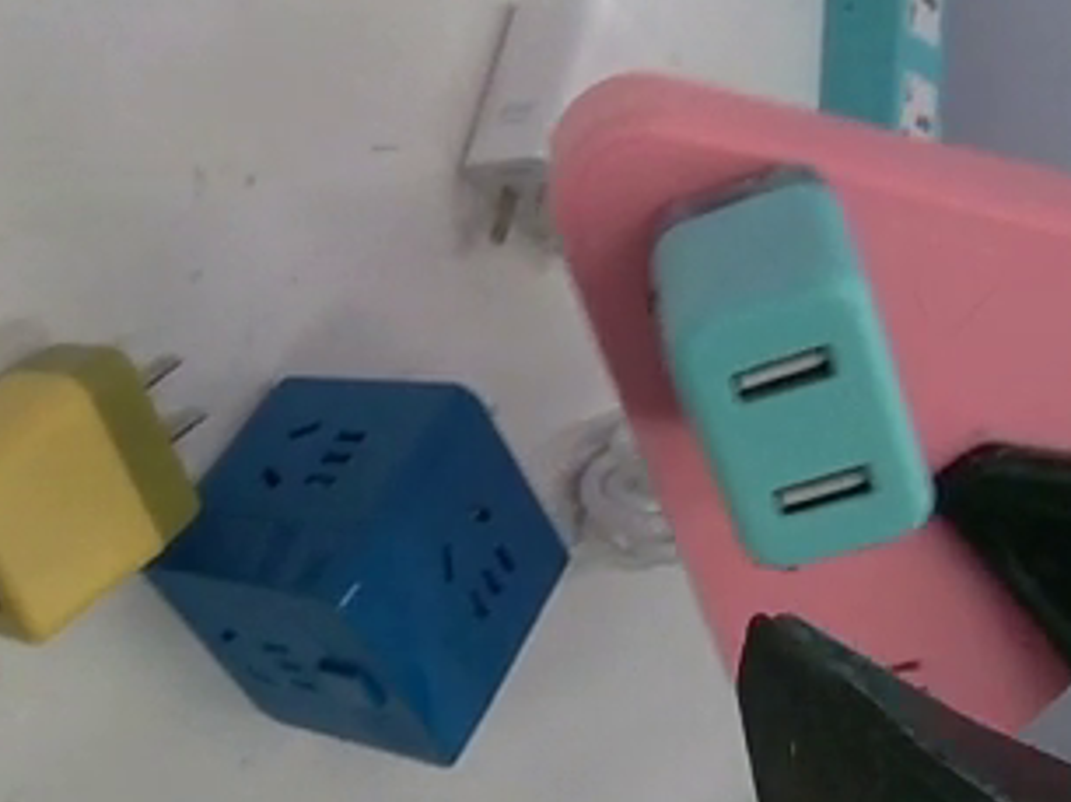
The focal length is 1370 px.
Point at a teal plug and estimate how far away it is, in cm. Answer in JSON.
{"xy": [782, 358], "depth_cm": 16.8}
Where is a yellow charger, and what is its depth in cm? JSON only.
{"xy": [50, 488], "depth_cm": 24.6}
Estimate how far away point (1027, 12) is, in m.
0.665
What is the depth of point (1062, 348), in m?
0.208
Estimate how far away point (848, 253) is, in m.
0.172
